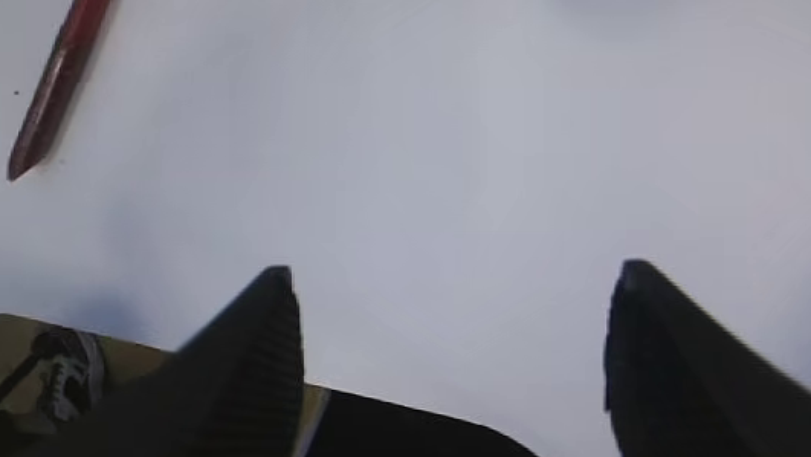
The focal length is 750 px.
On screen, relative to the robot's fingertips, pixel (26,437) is lower.
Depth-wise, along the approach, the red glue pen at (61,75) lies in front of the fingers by 23 cm.
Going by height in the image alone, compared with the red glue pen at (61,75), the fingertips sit lower.
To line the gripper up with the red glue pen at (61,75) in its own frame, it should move 17 cm left and 5 cm down.
